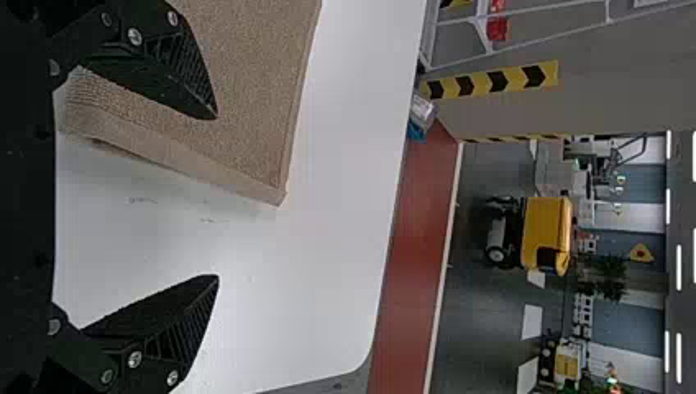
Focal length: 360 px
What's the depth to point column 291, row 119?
around 33.0 centimeters
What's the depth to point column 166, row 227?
around 24.7 centimeters
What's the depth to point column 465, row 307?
around 333.6 centimeters
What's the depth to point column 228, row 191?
around 28.6 centimeters
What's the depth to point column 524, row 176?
around 527.2 centimeters
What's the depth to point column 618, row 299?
around 1192.7 centimeters
